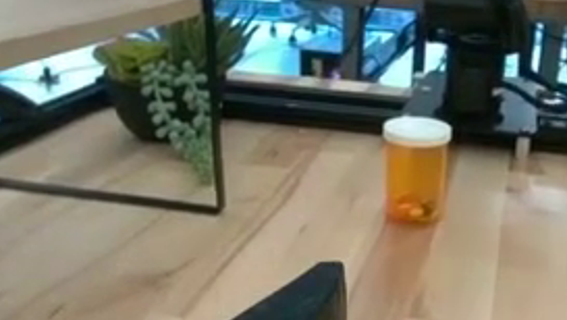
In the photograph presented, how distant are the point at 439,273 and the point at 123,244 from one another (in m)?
0.196

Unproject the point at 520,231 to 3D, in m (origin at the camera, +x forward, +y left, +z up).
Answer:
(0.440, -0.162, -0.049)

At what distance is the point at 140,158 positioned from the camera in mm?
579

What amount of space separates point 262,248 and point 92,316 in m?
0.108

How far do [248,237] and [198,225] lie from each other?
38 millimetres

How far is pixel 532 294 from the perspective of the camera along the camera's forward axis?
36.6cm

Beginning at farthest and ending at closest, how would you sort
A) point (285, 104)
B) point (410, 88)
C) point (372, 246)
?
point (410, 88)
point (285, 104)
point (372, 246)

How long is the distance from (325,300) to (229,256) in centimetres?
33.8

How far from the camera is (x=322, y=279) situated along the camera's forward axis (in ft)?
0.319

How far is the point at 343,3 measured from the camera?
6.325 ft

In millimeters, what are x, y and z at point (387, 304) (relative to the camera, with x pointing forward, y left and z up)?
(365, -57, -79)

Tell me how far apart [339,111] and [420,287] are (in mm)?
301

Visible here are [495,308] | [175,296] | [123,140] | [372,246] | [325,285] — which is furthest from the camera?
[123,140]

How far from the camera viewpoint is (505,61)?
1.987ft

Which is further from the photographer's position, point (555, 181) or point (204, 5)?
point (555, 181)

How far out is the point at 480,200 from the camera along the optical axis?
491 mm

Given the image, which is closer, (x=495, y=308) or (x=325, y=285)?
(x=325, y=285)

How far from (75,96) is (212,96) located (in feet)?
0.884

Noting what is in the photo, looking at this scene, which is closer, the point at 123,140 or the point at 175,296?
the point at 175,296

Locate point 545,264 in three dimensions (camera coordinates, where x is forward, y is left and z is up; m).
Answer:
(0.396, -0.162, -0.066)

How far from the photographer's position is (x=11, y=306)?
1.241ft

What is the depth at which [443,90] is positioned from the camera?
0.666m

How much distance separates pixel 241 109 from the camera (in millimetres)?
679
